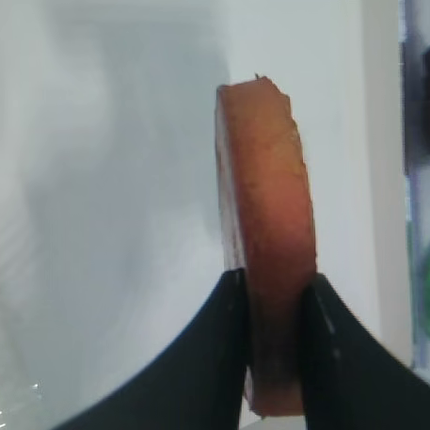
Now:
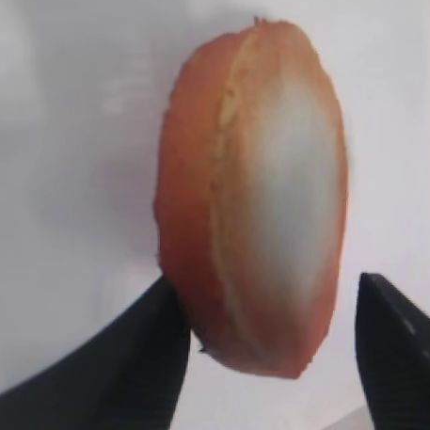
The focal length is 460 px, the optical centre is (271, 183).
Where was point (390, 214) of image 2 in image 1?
[321, 237]
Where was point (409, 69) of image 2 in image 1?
[331, 139]
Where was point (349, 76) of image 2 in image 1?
hidden
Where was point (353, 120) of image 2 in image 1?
hidden
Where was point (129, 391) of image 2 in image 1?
on the gripper
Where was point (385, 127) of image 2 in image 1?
[315, 176]
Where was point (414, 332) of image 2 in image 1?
on the gripper
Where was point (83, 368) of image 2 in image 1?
on the gripper
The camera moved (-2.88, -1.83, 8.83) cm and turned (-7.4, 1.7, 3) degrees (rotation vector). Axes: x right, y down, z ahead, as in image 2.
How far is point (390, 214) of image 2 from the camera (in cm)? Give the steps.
In image 1: (321, 237)
Lens distortion: small
Corrected for the turn = (321, 237) rotated by (7.4, -1.7, -3) degrees = (308, 175)
Parallax in x = 308 − 390 = -82 px
Pixels from centre = 308 − 271 = 37 px
Depth = (focal length × move right − pixels from centre × move ahead) ÷ parallax = (460 × (-2.88) − 37 × 8.83) ÷ (-82) = (-1324.8 − 326.71) ÷ (-82) = -1651.51 ÷ (-82) = 20.1 cm
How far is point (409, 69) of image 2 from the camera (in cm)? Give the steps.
In image 1: (331, 139)
Lens distortion: small
Corrected for the turn = (331, 139) rotated by (7.4, -1.7, -3) degrees = (314, 75)
Parallax in x = 314 − 409 = -95 px
Pixels from centre = 314 − 271 = 43 px
Depth = (focal length × move right − pixels from centre × move ahead) ÷ parallax = (460 × (-2.88) − 43 × 8.83) ÷ (-95) = (-1324.8 − 379.69) ÷ (-95) = -1704.49 ÷ (-95) = 17.9 cm
